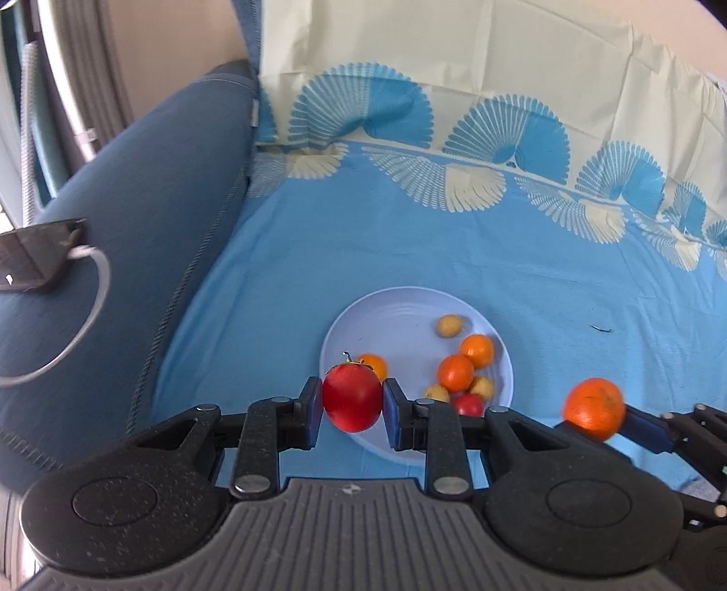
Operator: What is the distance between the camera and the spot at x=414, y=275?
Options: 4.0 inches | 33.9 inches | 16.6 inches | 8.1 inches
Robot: 16.6 inches
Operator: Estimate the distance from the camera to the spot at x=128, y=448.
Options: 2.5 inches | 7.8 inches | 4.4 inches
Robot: 2.5 inches
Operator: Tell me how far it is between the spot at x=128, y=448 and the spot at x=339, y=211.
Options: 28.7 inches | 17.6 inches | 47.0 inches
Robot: 17.6 inches
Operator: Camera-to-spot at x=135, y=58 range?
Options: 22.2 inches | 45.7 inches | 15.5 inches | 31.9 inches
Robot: 22.2 inches
